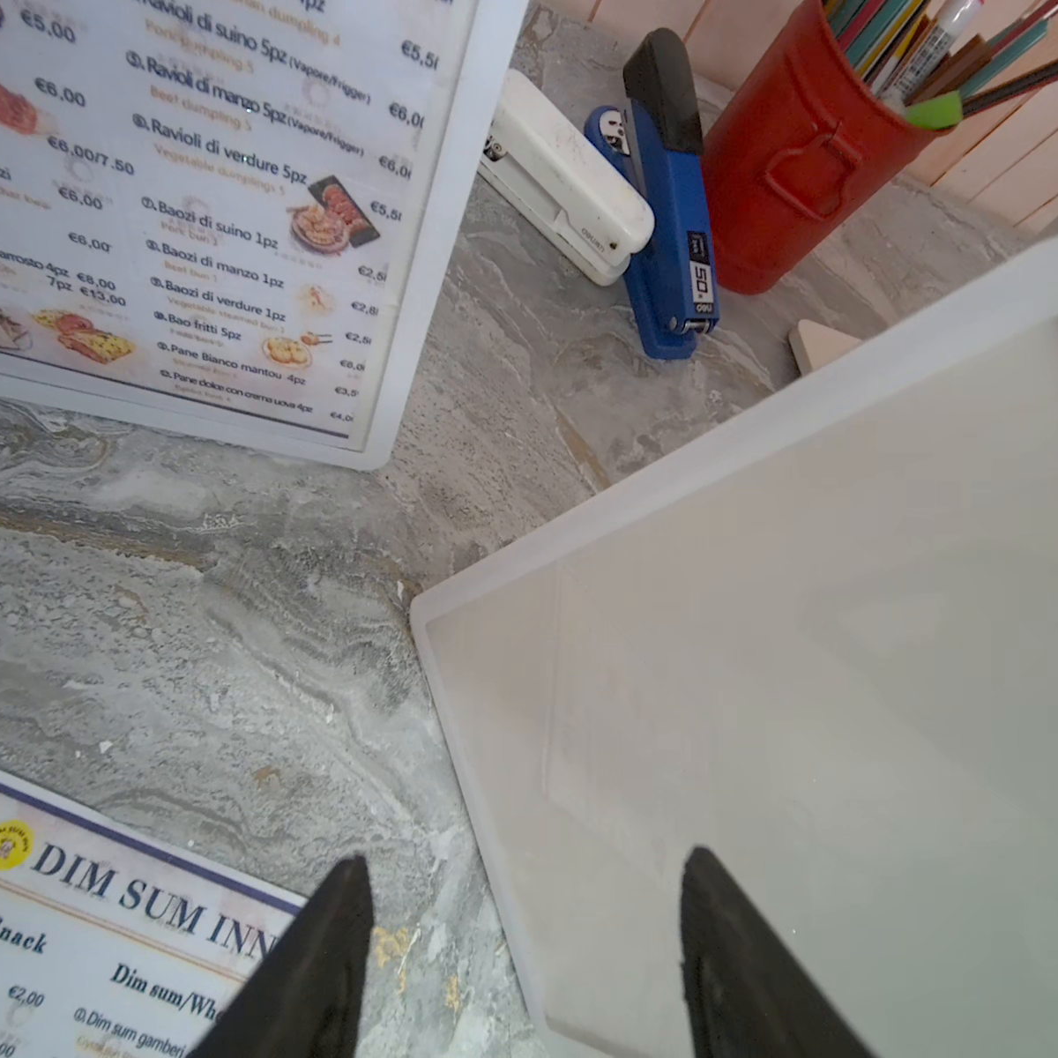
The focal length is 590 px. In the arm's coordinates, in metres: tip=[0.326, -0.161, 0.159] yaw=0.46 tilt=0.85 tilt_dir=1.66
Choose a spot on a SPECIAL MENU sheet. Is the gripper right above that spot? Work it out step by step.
SPECIAL MENU sheet: pixel (130, 185)
Going straight down, the gripper lands at: (379, 801)
Gap right in the image ≈ -0.088 m
Gap up in the image ≈ 0.149 m
Image right, in the arm's axes = (cos(yaw), sin(yaw)) = (cos(0.46), sin(0.46)) = (0.896, 0.444)
Image up, in the arm's axes = (-sin(yaw), cos(yaw)) = (-0.444, 0.896)
Move = gap right × image right + gap up × image up = -0.088 × (0.896, 0.444) + 0.149 × (-0.444, 0.896) = (-0.145, 0.094) m
New position = tip + move = (0.326, -0.161) + (-0.145, 0.094) = (0.181, -0.067) m
Length of the move = √((-0.145)² + 0.094²) = 0.173 m
Lined up (within 0.02 m)? 0.173 ≥ 0.02, so no
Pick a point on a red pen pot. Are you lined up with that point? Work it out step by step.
Red pen pot: pixel (807, 145)
Going straight down, the gripper lands at: (379, 801)
Gap right in the image ≈ 0.167 m
Gap up in the image ≈ 0.271 m
Image right, in the arm's axes = (cos(yaw), sin(yaw)) = (cos(0.46), sin(0.46)) = (0.896, 0.444)
Image up, in the arm's axes = (-sin(yaw), cos(yaw)) = (-0.444, 0.896)
Move = gap right × image right + gap up × image up = 0.167 × (0.896, 0.444) + 0.271 × (-0.444, 0.896) = (0.029, 0.317) m
New position = tip + move = (0.326, -0.161) + (0.029, 0.317) = (0.355, 0.156) m
Length of the move = √(0.029² + 0.317²) = 0.318 m
Lined up (within 0.02 m)? 0.318 ≥ 0.02, so no
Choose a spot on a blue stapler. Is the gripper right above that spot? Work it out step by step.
Blue stapler: pixel (648, 141)
Going straight down, the gripper lands at: (379, 801)
Gap right in the image ≈ 0.111 m
Gap up in the image ≈ 0.300 m
Image right, in the arm's axes = (cos(yaw), sin(yaw)) = (cos(0.46), sin(0.46)) = (0.896, 0.444)
Image up, in the arm's axes = (-sin(yaw), cos(yaw)) = (-0.444, 0.896)
Move = gap right × image right + gap up × image up = 0.111 × (0.896, 0.444) + 0.300 × (-0.444, 0.896) = (-0.034, 0.318) m
New position = tip + move = (0.326, -0.161) + (-0.034, 0.318) = (0.292, 0.157) m
Length of the move = √((-0.034)² + 0.318²) = 0.320 m
Lined up (within 0.02 m)? 0.320 ≥ 0.02, so no
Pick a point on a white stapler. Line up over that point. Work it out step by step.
White stapler: pixel (548, 170)
Going straight down, the gripper lands at: (379, 801)
Gap right in the image ≈ 0.058 m
Gap up in the image ≈ 0.269 m
Image right, in the arm's axes = (cos(yaw), sin(yaw)) = (cos(0.46), sin(0.46)) = (0.896, 0.444)
Image up, in the arm's axes = (-sin(yaw), cos(yaw)) = (-0.444, 0.896)
Move = gap right × image right + gap up × image up = 0.058 × (0.896, 0.444) + 0.269 × (-0.444, 0.896) = (-0.067, 0.267) m
New position = tip + move = (0.326, -0.161) + (-0.067, 0.267) = (0.259, 0.106) m
Length of the move = √((-0.067)² + 0.267²) = 0.275 m
Already lined up (within 0.02 m)? 0.275 ≥ 0.02, so no
